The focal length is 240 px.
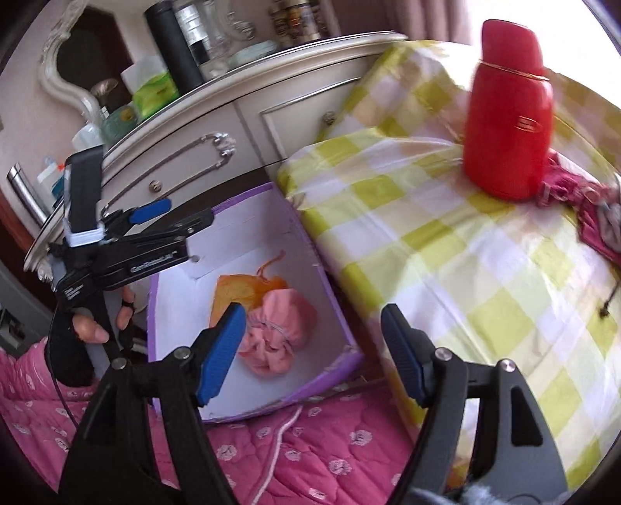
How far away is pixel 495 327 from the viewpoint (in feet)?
0.49

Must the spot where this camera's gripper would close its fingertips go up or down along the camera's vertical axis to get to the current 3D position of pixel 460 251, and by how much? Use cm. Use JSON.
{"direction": "up", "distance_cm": 2.7}

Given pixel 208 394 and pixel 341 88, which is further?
pixel 341 88

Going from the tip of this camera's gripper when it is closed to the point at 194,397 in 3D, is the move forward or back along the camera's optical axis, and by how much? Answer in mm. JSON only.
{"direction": "back", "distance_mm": 72}

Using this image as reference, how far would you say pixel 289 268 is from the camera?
39.6 centimetres

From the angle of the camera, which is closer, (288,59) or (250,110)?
(288,59)

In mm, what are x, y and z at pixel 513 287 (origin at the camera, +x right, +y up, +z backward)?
(190, -43, -165)

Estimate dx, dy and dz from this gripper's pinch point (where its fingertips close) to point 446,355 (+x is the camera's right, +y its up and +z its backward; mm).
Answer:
(45, -3, 62)

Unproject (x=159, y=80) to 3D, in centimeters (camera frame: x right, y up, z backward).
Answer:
(-36.0, 37.8, -37.5)

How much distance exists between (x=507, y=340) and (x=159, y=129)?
56.4 centimetres

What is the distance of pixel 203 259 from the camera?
1.412 feet

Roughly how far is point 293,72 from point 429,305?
395mm

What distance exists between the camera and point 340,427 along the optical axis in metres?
0.17

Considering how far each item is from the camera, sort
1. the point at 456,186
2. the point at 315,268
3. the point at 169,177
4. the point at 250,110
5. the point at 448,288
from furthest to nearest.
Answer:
the point at 169,177, the point at 250,110, the point at 456,186, the point at 315,268, the point at 448,288

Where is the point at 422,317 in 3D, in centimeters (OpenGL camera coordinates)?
(9.2, -6.4, -18.2)

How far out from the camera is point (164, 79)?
380 mm

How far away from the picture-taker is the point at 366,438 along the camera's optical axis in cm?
15.5

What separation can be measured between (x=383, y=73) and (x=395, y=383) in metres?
0.45

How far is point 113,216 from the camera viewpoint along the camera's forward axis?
0.18 m

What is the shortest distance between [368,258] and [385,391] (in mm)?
140

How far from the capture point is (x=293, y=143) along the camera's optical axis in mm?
432

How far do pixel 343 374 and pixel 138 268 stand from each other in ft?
0.67

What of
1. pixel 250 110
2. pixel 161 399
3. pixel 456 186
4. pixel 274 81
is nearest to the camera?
pixel 161 399

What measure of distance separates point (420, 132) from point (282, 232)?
1.026 ft

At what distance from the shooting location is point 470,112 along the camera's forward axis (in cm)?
21.8

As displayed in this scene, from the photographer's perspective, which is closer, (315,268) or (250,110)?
(315,268)

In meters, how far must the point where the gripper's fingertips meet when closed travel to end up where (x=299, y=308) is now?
0.17
